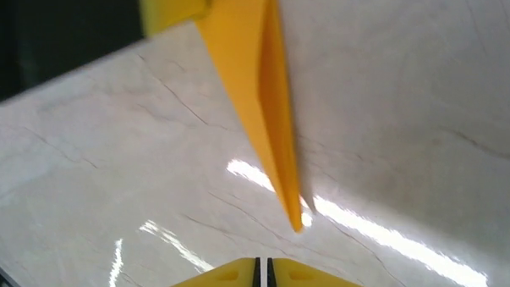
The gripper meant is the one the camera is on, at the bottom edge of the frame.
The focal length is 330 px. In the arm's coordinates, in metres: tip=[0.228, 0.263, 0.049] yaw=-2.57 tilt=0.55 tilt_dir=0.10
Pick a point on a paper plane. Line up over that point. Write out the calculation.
Paper plane: at (258, 72)
Where the gripper would land: (315, 218)
Offset right in the image ≈ -0.023 m
Offset up in the image ≈ 0.055 m
Image right, in the arm's axes = (cos(yaw), sin(yaw)) = (cos(-2.57), sin(-2.57)) = (-0.841, -0.541)
Image up, in the arm's axes = (-sin(yaw), cos(yaw)) = (0.541, -0.841)
Move = offset right × image right + offset up × image up = -0.023 × (-0.841, -0.541) + 0.055 × (0.541, -0.841) = (0.049, -0.034) m
Goal = tip + move = (0.228, 0.263) + (0.049, -0.034) = (0.277, 0.229) m
Distance to move = √(0.049² + (-0.034)²) = 0.060 m
Lined up before the move (within 0.02 m)? 0.060 ≥ 0.02, so no
